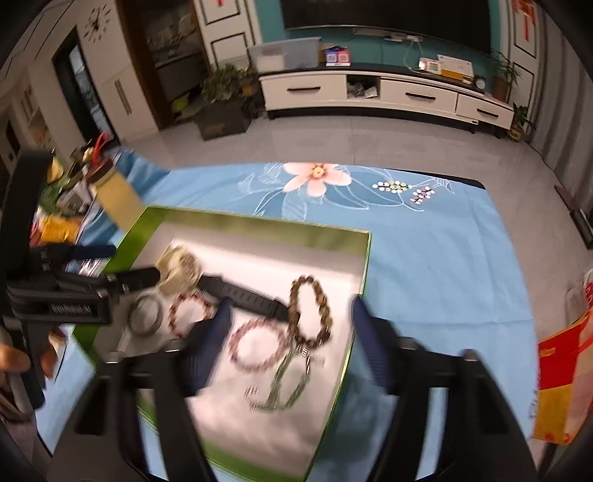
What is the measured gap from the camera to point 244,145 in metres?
1.417

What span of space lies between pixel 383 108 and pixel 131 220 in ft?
5.563

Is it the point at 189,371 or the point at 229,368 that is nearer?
the point at 189,371

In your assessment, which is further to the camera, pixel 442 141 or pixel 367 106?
pixel 367 106

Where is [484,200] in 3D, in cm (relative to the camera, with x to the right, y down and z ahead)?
(31.9, -6.8, 27.7)

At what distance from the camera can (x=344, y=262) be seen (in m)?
0.224

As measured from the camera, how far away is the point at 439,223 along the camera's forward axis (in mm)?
265

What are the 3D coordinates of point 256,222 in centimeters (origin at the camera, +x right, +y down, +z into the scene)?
(-3.5, -1.8, 21.7)

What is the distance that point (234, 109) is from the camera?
139.8 cm

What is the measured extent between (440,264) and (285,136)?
1.398 m

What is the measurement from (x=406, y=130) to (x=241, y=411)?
1703mm

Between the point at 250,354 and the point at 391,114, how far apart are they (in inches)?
70.04

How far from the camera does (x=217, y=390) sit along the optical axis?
0.590 feet

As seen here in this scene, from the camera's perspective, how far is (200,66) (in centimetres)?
254.7

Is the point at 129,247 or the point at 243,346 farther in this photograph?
the point at 129,247

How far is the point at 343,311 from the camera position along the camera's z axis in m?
0.216

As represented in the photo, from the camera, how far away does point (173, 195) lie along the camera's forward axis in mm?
390

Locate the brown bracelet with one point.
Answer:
[310,312]

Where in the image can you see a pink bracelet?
(256, 345)
